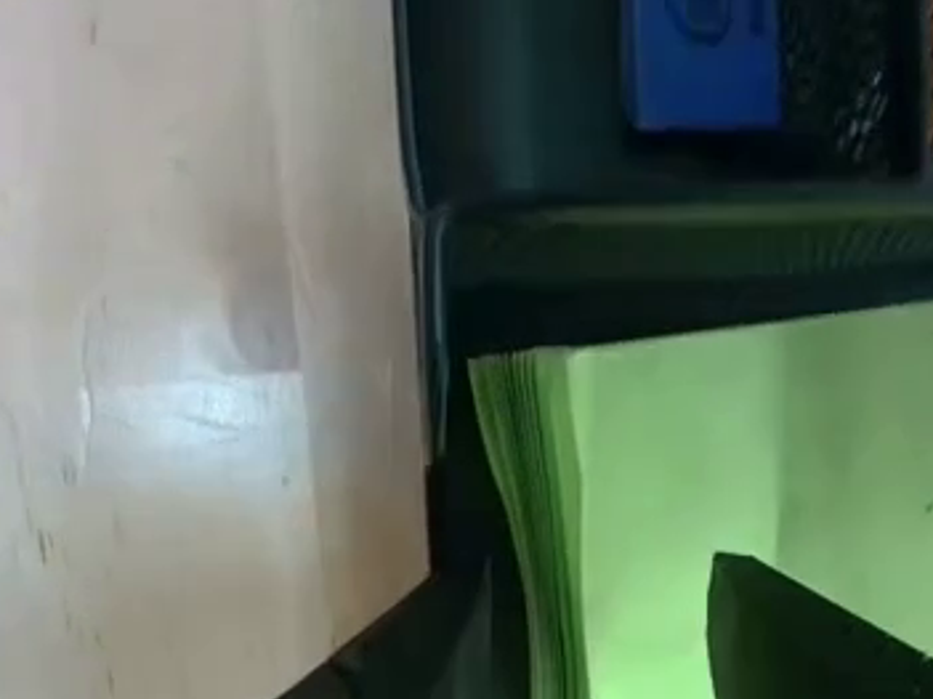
To bring the fingertips to the blue block at pixel (700, 17), the gripper must move 1.1 centimetres right, 6.9 centimetres up and 2.9 centimetres forward.
